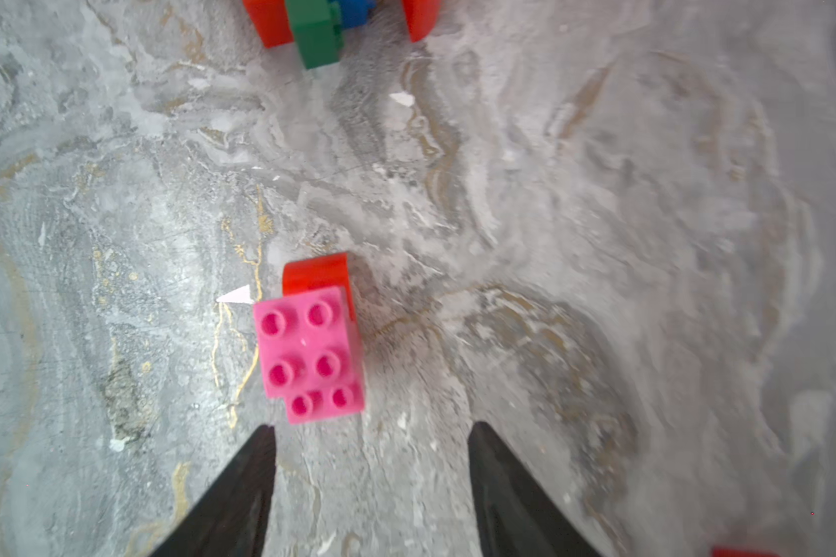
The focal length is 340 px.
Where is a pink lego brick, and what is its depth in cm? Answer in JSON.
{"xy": [309, 339], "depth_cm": 11.8}
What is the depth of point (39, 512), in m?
0.173
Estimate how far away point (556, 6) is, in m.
0.183
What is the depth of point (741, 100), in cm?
17.8
